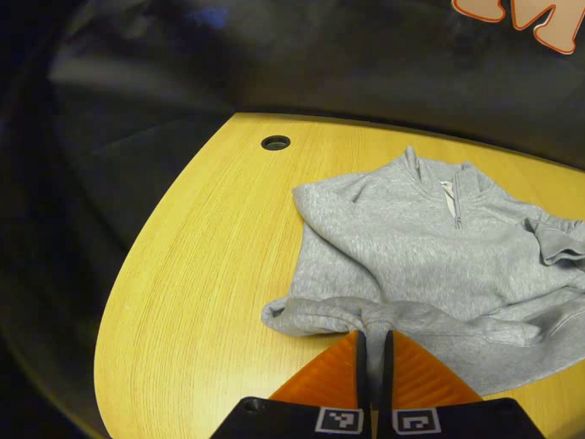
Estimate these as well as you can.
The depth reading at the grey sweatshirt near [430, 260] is 239mm.
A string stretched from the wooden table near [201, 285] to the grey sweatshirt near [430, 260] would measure 250mm.
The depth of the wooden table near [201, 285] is 292mm.
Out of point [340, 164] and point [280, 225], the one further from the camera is point [340, 164].
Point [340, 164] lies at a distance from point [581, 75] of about 552mm.
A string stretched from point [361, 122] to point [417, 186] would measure 250mm.
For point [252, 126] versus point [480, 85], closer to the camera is point [480, 85].
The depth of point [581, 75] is 225mm.
